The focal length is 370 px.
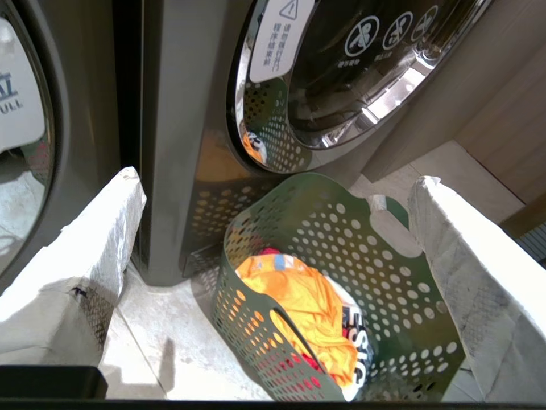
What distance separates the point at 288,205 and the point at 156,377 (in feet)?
1.31

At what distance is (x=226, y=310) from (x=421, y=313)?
326 mm

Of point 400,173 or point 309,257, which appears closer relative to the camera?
point 309,257

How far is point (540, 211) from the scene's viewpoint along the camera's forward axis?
27.72 inches

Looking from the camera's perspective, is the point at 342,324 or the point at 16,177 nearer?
the point at 16,177

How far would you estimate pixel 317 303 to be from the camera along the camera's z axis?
693 millimetres

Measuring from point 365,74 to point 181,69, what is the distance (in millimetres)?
315

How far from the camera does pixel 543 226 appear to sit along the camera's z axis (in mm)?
718

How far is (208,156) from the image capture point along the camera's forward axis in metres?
0.45

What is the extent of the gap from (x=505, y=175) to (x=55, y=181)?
1237mm

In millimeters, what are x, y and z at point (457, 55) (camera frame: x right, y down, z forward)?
(378, -308, 797)

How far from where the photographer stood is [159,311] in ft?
2.39

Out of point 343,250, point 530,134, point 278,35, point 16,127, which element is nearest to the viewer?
point 16,127

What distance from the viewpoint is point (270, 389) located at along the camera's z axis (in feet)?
2.18

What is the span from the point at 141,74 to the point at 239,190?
27.4cm

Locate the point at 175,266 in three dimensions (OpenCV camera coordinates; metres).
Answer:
(-0.186, 0.115, 0.684)

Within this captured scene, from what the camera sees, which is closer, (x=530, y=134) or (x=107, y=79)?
(x=107, y=79)

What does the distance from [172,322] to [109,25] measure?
587 mm

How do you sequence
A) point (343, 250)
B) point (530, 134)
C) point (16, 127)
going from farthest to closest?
point (530, 134) > point (343, 250) > point (16, 127)

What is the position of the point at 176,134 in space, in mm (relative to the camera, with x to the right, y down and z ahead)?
(-107, -78, 399)

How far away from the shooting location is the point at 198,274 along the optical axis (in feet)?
2.55

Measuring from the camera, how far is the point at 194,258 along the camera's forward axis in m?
0.70

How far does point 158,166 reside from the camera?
17.10 inches
